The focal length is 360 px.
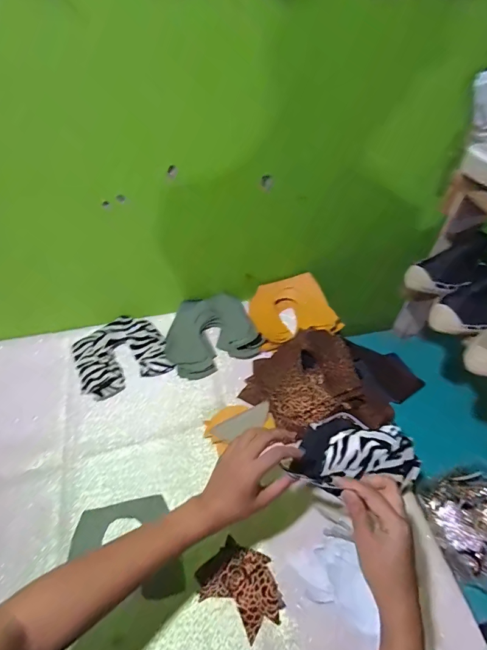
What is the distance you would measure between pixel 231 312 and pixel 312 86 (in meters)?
0.420

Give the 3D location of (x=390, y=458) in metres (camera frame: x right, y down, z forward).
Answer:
(0.212, 0.192, 0.523)

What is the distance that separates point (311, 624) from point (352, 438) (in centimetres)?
23.5

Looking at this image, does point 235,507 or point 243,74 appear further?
point 243,74

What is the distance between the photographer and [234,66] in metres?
0.542

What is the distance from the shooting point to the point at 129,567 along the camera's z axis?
35.2 cm

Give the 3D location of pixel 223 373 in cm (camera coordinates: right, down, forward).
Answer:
(-3.7, 9.1, 68.0)

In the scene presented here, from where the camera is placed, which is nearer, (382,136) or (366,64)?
(366,64)

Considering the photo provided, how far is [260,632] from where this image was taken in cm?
44.5

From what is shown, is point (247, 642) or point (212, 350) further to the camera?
point (212, 350)

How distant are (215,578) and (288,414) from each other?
0.249m

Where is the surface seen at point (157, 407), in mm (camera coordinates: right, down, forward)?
(-150, 143, 634)

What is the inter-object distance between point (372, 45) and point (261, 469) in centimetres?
61.2

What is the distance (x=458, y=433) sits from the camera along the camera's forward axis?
0.825 metres

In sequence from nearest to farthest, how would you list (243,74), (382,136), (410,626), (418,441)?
(410,626)
(243,74)
(382,136)
(418,441)

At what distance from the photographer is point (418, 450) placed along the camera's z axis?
878 millimetres

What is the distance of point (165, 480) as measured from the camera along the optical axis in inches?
21.90

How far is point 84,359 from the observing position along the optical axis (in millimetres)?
687

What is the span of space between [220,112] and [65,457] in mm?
614

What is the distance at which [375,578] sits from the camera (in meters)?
0.342

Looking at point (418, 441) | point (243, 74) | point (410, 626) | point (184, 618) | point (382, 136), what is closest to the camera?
point (410, 626)

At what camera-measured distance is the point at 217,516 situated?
394 mm

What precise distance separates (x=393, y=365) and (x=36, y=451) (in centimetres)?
69.1
